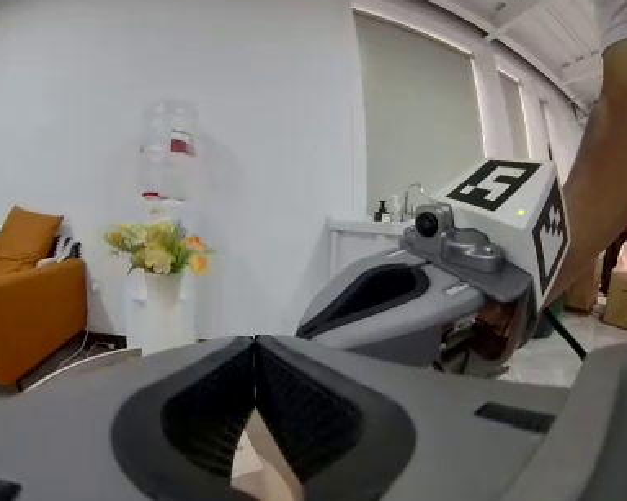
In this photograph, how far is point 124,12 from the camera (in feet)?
2.75

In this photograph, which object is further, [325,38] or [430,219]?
[325,38]

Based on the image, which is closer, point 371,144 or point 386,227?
point 386,227

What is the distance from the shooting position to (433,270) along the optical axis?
17.1 cm

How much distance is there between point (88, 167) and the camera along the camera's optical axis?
955 mm

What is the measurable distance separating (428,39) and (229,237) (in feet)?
8.29

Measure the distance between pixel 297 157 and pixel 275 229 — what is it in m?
0.44

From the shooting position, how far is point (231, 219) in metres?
1.28

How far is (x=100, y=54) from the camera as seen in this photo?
848mm

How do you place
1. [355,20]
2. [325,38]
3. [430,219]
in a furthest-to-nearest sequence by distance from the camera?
[355,20], [325,38], [430,219]

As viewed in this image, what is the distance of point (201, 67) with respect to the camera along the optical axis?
109.7 centimetres

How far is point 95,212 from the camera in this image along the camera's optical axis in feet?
3.31

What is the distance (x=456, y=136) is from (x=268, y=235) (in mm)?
1859

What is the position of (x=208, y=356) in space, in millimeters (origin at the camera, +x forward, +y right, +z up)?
(86, -38, -41)

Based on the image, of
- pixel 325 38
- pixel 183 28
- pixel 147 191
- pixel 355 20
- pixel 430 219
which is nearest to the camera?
pixel 430 219

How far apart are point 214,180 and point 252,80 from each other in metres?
0.66

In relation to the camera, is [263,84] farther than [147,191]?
Yes

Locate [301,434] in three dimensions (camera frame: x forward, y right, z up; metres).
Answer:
(0.082, -0.001, -0.067)

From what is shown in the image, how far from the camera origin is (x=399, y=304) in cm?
14.9

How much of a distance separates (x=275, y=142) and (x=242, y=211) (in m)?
0.44

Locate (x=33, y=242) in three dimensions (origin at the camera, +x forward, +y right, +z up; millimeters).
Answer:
(765, -1402, -23)

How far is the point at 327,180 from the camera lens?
1.45 metres

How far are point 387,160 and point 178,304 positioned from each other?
65.60 inches
